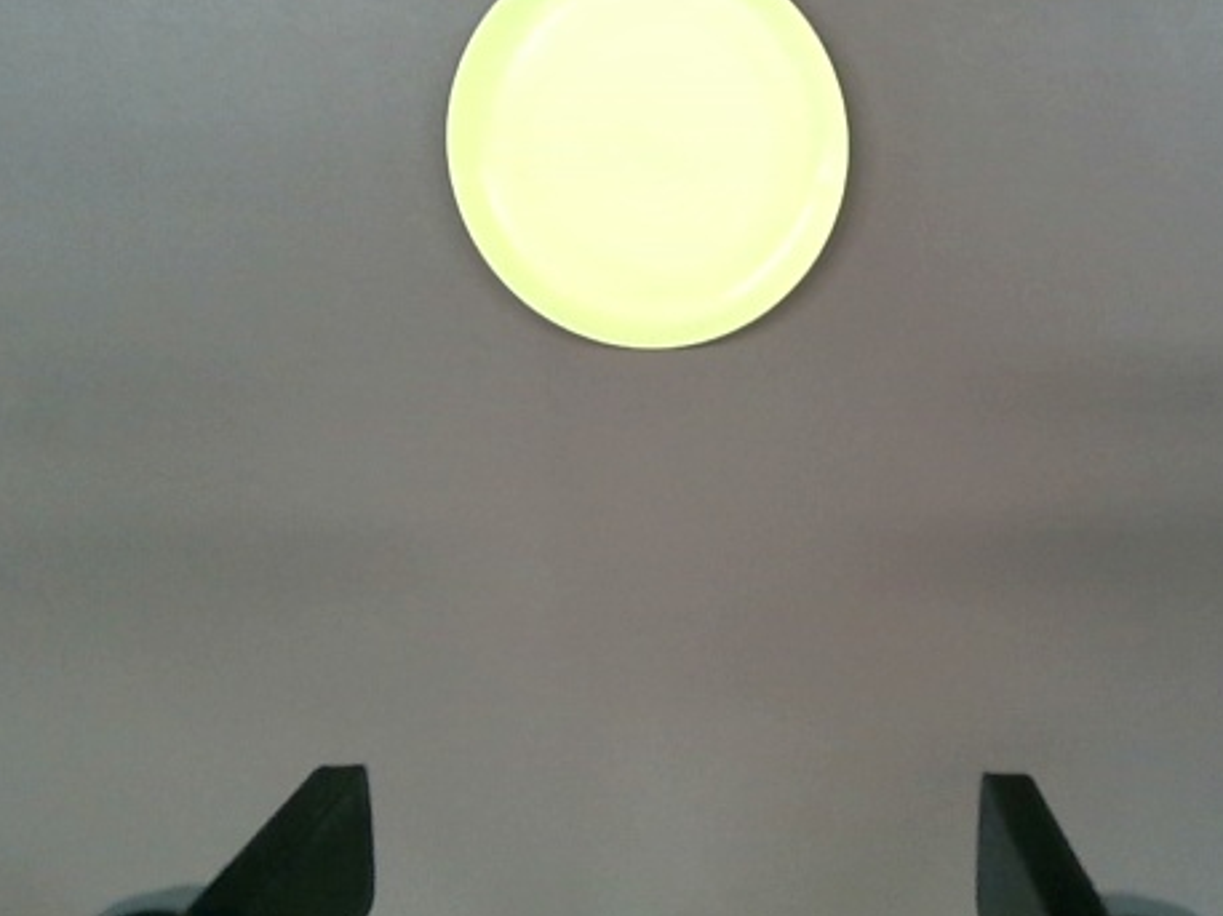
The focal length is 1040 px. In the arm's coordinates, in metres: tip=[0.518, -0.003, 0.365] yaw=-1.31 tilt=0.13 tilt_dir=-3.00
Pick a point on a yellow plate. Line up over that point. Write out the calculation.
Yellow plate: pixel (644, 124)
Where the gripper would land: (736, 364)
Offset right in the picture ≈ -0.040 m
Offset up in the picture ≈ 0.116 m
Picture right, in the arm's axes = (cos(yaw), sin(yaw)) = (cos(-1.31), sin(-1.31)) = (0.258, -0.966)
Picture up, in the arm's axes = (-sin(yaw), cos(yaw)) = (0.966, 0.258)
Move = offset right * picture right + offset up * picture up = -0.040 * (0.258, -0.966) + 0.116 * (0.966, 0.258) = (0.102, 0.069) m
Goal = tip + move = (0.518, -0.003) + (0.102, 0.069) = (0.620, 0.066) m
Distance to move = sqrt(0.102^2 + 0.069^2) = 0.123 m
Lined up before the move (within 0.02 m)? 0.123 >= 0.02, so no
